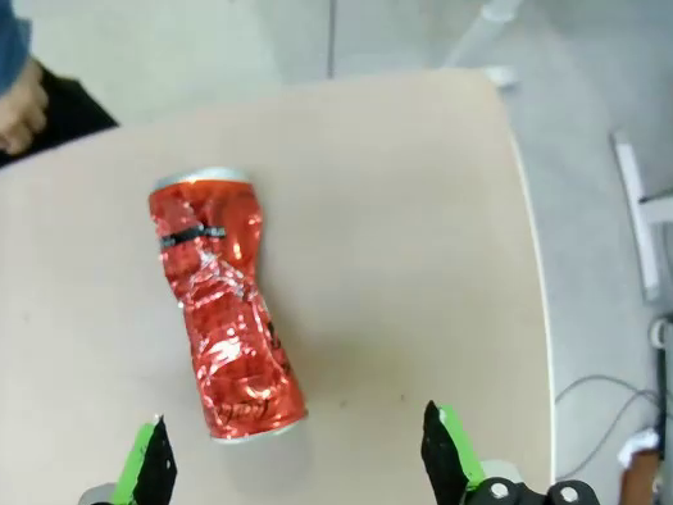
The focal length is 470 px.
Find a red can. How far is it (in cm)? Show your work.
Pixel: (205, 212)
Endpoints: (196, 170), (255, 434)
Size in the image = √((255 − 196)² + (434 − 170)²) = 271 px
Physical size ≈ 12.3 cm
Depth = focal length × physical size ÷ size in the image = 470 × 12.3 ÷ 271 = 21.3 cm
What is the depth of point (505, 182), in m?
0.239
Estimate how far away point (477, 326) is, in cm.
24.6
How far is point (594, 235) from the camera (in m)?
1.067
